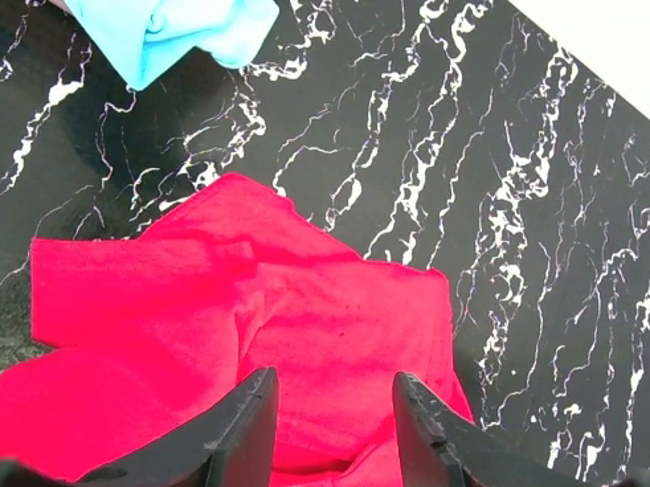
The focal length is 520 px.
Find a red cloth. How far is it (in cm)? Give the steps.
Location: (232, 289)
Edges: (33, 307), (458, 379)
Size in the image = sqrt((458 - 33)^2 + (379 - 307)^2) = 431 px
Real size ≈ 32.2 cm
Depth = focal length * real size / size in the image = 520 * 32.2 / 431 = 38.8 cm
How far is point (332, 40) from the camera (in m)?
0.486
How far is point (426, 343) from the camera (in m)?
0.422
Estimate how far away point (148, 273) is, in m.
0.351
